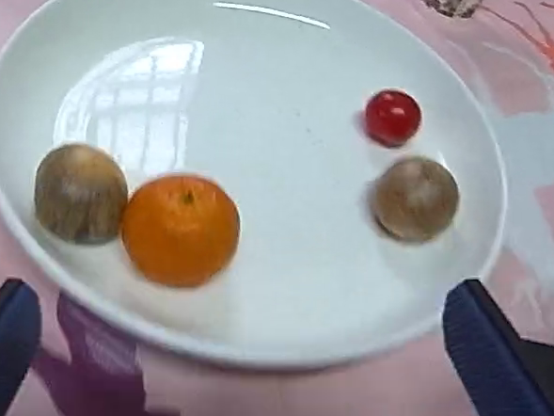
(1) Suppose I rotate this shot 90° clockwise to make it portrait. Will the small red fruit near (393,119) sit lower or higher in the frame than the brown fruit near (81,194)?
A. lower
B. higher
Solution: A
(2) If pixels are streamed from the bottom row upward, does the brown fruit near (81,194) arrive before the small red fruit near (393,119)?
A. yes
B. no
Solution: A
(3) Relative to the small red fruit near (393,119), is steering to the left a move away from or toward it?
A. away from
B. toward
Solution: A
